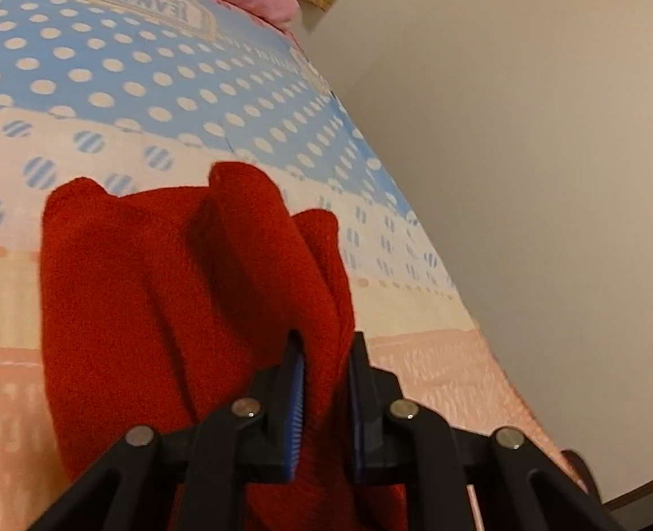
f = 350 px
The camera sees the bed at (x=50, y=81) at a depth of 24.2 centimetres.
Compared with the white wall at (x=562, y=148), the spot at pixel (x=446, y=153) is farther from the lens by 38.6 centimetres.
The white wall at (x=562, y=148) and the bed at (x=50, y=81) sit about 145.5 centimetres from each other.
